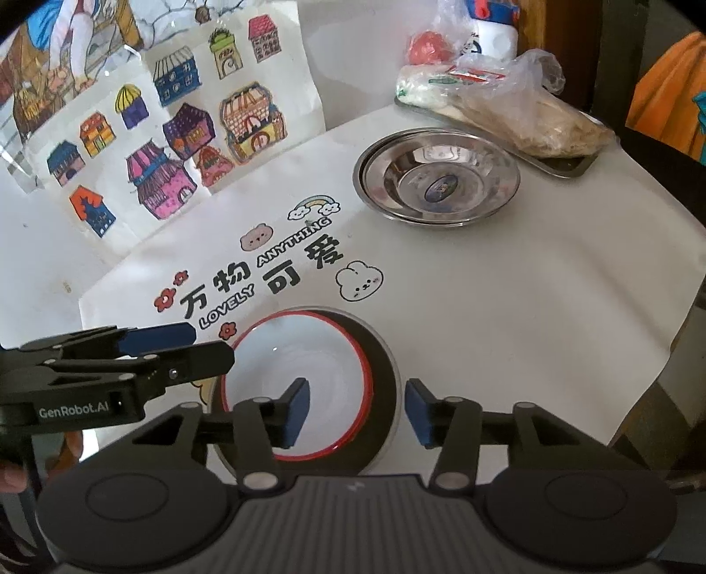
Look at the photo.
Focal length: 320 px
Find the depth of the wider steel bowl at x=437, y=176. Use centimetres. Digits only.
32.3
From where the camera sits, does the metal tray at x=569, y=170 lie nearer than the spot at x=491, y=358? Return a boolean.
False
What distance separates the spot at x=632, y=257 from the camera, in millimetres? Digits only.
236
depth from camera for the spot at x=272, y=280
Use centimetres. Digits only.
30.4
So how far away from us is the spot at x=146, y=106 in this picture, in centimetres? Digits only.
26.5
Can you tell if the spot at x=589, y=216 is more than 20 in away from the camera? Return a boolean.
False
